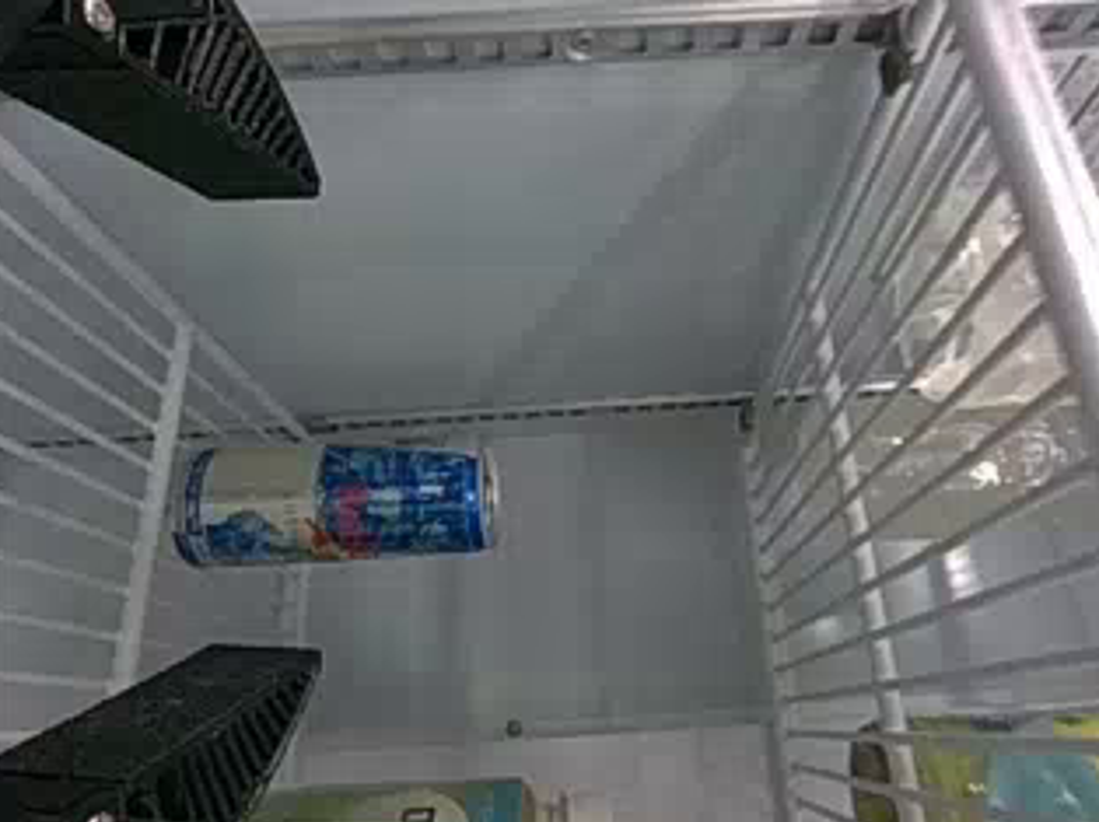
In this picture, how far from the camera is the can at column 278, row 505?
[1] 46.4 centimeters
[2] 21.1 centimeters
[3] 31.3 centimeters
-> 3
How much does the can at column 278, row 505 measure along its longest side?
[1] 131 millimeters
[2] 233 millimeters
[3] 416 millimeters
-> 1
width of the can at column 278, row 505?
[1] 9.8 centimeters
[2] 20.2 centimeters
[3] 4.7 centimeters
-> 3
